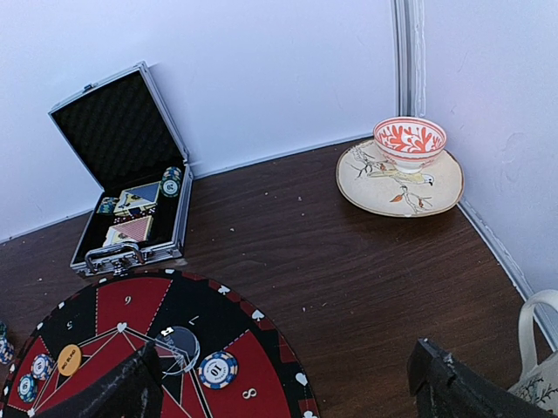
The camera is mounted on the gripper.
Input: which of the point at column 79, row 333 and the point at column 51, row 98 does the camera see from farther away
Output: The point at column 51, row 98
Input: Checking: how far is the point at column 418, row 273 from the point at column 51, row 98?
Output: 673 mm
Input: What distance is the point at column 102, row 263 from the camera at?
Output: 392 mm
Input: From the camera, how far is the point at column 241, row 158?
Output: 573 mm
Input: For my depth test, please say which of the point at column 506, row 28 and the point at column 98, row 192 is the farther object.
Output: The point at column 98, row 192
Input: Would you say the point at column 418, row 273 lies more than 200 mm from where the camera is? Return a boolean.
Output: True
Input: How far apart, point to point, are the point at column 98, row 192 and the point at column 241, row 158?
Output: 328 mm
